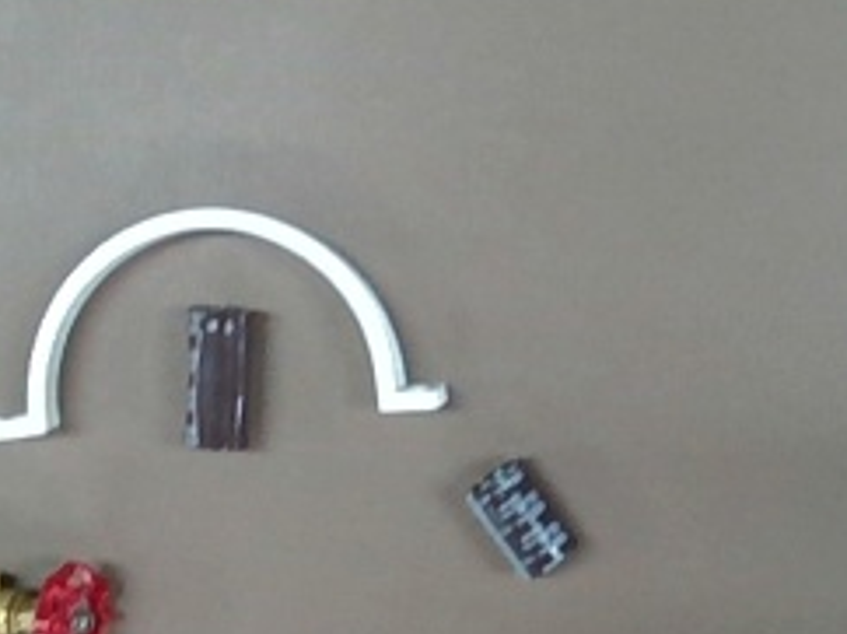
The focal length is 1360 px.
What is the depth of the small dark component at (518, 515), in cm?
59.1
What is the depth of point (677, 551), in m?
0.607
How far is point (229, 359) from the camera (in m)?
0.585
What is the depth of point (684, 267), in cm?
58.8
